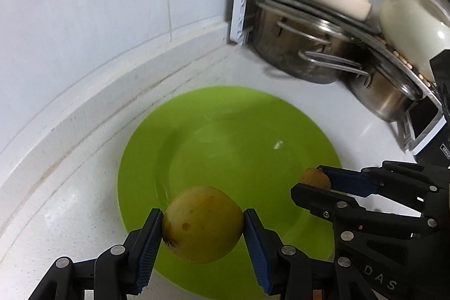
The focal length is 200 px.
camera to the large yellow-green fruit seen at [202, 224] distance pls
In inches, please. ~3.8 inches
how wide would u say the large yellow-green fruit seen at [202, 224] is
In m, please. ~0.045 meters
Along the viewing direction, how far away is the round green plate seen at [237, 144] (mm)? ~202 millimeters
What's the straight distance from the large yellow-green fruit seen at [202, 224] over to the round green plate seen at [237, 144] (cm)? ~12.3 centimeters
